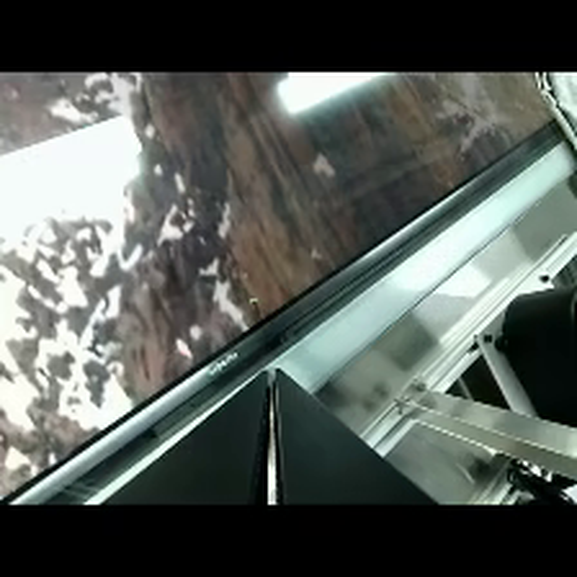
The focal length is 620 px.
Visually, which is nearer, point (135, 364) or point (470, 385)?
point (135, 364)

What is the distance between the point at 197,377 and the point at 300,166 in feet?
0.683

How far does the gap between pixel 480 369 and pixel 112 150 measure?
1.265 feet

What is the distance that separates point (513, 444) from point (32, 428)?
0.299 m

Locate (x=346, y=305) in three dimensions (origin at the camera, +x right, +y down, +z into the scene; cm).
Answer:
(6.6, 0.6, 52.7)

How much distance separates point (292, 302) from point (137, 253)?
139mm

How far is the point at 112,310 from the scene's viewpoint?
423 millimetres

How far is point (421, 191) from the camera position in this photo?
2.039 ft

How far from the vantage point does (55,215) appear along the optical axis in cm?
41.1

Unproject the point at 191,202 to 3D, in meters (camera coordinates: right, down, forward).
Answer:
(-0.059, -0.073, 0.471)

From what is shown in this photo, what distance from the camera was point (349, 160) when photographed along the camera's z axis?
57.3 centimetres

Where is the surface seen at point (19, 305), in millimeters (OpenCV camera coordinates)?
(-157, 4, 389)

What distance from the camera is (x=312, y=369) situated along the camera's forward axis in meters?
0.494

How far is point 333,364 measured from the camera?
19.92 inches

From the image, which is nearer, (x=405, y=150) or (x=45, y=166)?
(x=45, y=166)

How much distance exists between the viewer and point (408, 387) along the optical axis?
1.748 ft

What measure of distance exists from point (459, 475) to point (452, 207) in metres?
0.269

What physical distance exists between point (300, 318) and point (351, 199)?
0.129 meters

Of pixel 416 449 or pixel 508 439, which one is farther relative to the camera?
pixel 416 449

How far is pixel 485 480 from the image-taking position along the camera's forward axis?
58.2 centimetres

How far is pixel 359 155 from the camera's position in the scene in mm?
581
